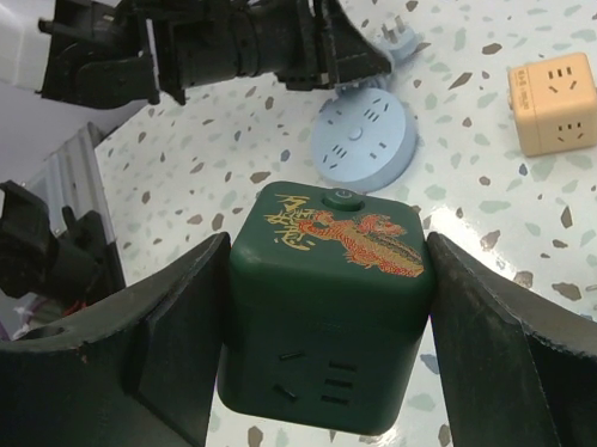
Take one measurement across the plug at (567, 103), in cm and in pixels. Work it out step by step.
Real size: about 7.1 cm
Edges: (557, 57), (578, 147)
Apparent size = sqrt((578 - 557)^2 + (147 - 57)^2) = 92 px
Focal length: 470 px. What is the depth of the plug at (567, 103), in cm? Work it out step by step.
Depth = focal length * real size / apparent size = 470 * 7.1 / 92 = 36.3 cm
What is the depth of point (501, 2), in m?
0.488
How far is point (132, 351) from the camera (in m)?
0.076
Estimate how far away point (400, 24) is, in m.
0.502
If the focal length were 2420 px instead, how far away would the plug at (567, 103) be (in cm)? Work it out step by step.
Depth = focal length * real size / apparent size = 2420 * 7.1 / 92 = 186.8 cm
